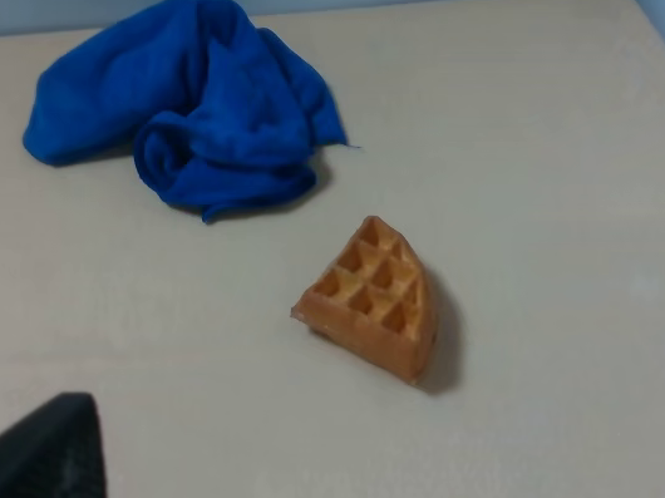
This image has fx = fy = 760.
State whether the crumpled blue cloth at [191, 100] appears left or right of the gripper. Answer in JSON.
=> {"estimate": "left"}
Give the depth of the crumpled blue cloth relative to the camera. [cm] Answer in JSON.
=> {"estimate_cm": 52.8}
